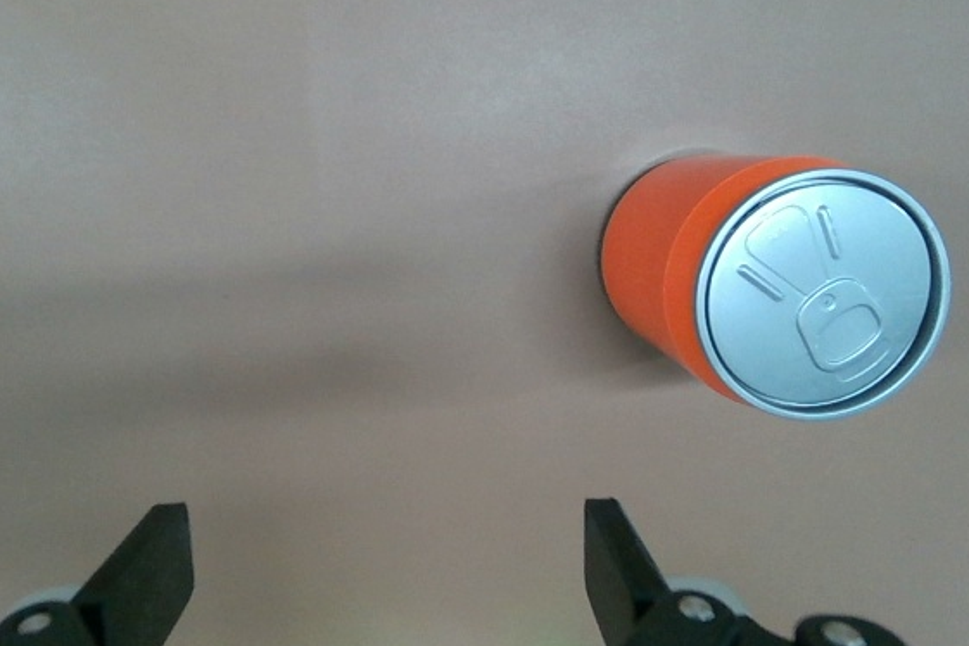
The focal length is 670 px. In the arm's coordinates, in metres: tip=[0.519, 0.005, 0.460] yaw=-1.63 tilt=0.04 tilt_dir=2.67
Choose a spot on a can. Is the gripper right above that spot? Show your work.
Can: pixel (791, 277)
Spot straight below the gripper: (423, 256)
Error right in the image ≈ 0.238 m
Error up in the image ≈ 0.011 m (measured parallel to the ground, though from here the point appears below the landing spot)
Image right, in the arm's axes = (cos(yaw), sin(yaw)) = (cos(-1.63), sin(-1.63)) = (-0.059, -0.998)
Image up, in the arm's axes = (-sin(yaw), cos(yaw)) = (0.998, -0.059)
Move = error right × image right + error up × image up = 0.238 × (-0.059, -0.998) + 0.011 × (0.998, -0.059) = (-0.003, -0.238) m
Target = tip + move = (0.519, 0.005) + (-0.003, -0.238) = (0.516, -0.233) m
Length of the move = √((-0.003)² + (-0.238)²) = 0.238 m
Lined up (within 0.02 m)? 0.238 ≥ 0.02, so no
